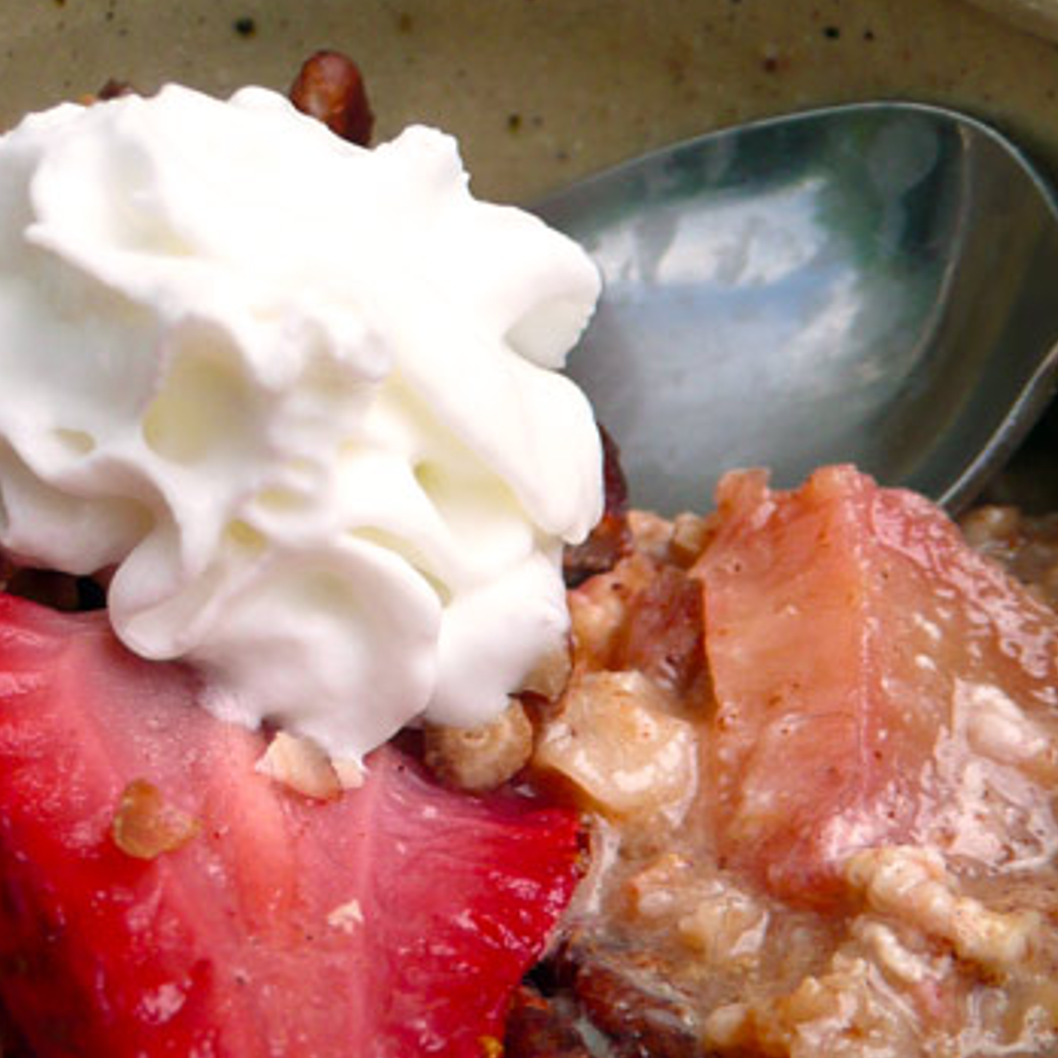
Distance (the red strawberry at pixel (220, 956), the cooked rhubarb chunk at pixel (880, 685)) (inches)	1.7
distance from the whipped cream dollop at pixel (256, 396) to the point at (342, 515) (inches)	0.3
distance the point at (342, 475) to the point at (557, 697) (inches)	0.8
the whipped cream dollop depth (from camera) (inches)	6.7
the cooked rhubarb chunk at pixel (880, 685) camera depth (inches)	7.2
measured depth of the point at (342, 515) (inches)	6.8
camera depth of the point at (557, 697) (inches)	7.3
